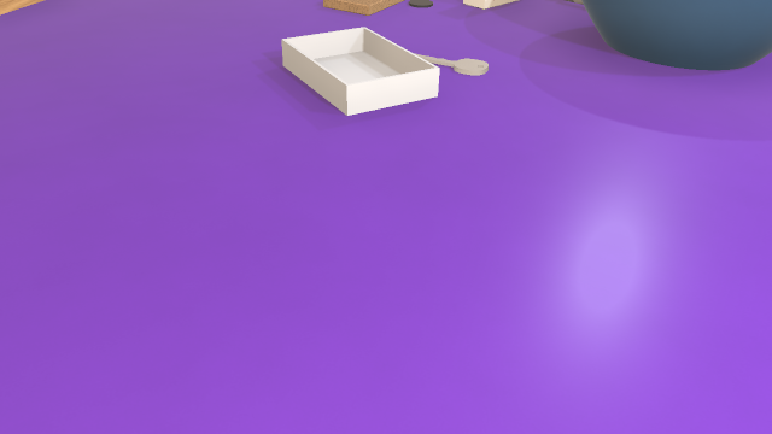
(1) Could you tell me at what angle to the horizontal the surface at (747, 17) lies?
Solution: 63 degrees
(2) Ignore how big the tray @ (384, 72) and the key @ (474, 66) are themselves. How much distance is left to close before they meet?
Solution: 20 mm
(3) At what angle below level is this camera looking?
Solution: 33 degrees
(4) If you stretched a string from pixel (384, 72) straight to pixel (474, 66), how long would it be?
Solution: 58 mm
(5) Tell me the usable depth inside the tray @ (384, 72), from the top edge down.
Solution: 15 mm
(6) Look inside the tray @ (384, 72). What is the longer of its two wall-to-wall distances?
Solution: 83 mm
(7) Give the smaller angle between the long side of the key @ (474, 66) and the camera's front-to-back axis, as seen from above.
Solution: 65 degrees
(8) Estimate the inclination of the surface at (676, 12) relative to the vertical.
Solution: 28 degrees
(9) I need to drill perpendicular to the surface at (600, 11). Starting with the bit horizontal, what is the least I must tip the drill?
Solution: 34 degrees
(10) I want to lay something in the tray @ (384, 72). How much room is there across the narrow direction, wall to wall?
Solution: 55 mm
